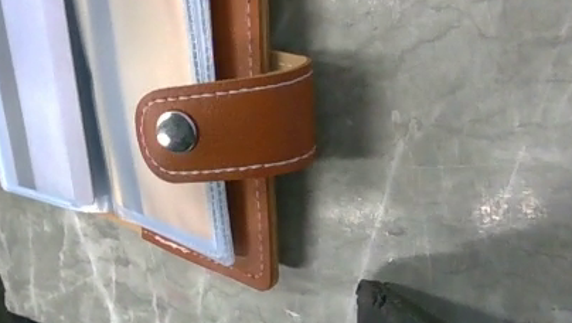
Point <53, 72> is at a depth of 19cm.
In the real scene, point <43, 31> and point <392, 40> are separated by 11cm, point to point.
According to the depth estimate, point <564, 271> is 13cm from the camera.
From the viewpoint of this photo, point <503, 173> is 13cm away.
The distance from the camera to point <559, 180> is 12cm.
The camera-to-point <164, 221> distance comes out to 18cm.
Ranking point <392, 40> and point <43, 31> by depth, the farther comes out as point <43, 31>.
